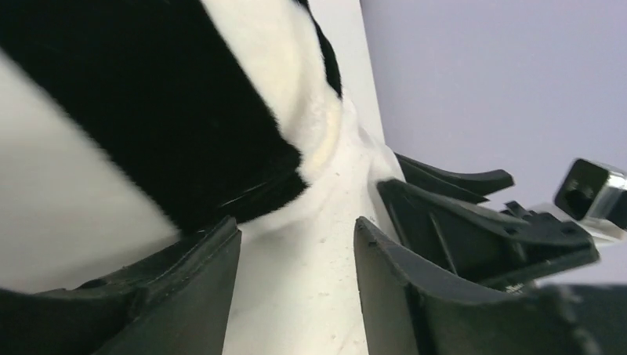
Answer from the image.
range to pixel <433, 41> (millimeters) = 694
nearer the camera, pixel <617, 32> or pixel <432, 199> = pixel <432, 199>
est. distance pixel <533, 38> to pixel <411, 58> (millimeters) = 215
